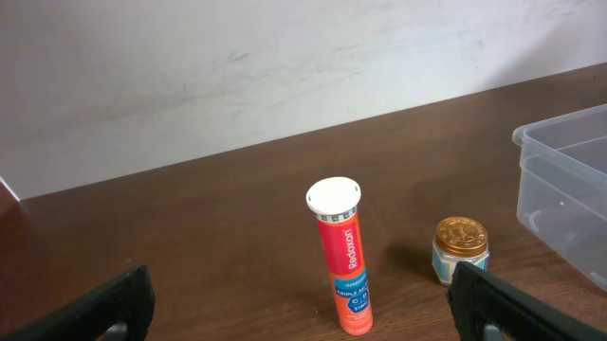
What horizontal direction, left or right, takes the small gold-lidded jar to the white cap @ (334, 196) in this picture?
[1] left
[2] right
=> [1] left
To put the small gold-lidded jar at the white cap @ (334, 196), which way in the frame must it move? Choose up or down.
[1] up
[2] down
=> [1] up
